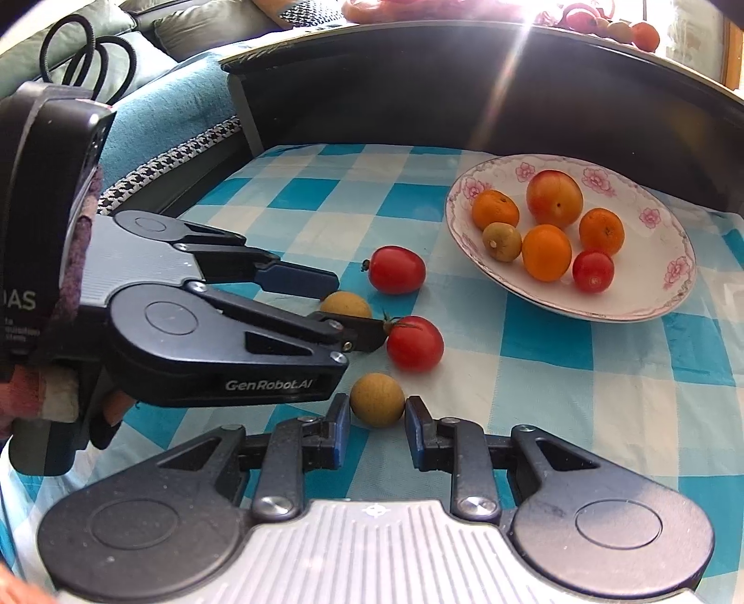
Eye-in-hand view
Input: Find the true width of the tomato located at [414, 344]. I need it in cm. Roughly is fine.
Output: 3 cm
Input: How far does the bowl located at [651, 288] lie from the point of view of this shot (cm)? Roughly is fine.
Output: 17 cm
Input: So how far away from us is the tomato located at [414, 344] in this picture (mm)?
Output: 174 mm
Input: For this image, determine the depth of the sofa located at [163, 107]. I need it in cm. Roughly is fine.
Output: 32 cm
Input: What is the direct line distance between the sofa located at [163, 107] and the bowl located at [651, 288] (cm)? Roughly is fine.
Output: 54 cm
